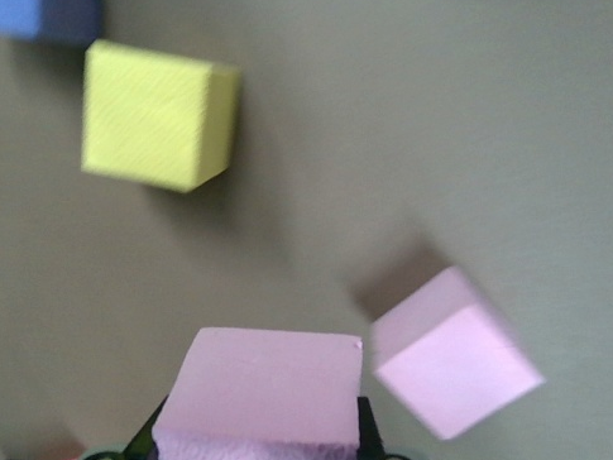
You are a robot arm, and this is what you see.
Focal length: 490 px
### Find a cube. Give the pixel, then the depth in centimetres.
(263, 429), 13 centimetres

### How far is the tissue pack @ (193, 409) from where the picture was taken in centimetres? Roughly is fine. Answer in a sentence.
This image doesn't seem to have a tissue pack in it.

